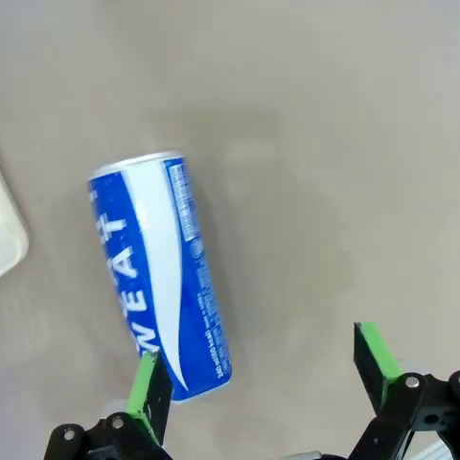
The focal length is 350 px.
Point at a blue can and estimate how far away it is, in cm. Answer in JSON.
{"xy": [142, 200], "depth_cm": 15.5}
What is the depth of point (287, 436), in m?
0.252
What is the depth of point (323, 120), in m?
0.209
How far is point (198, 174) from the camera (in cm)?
20.7
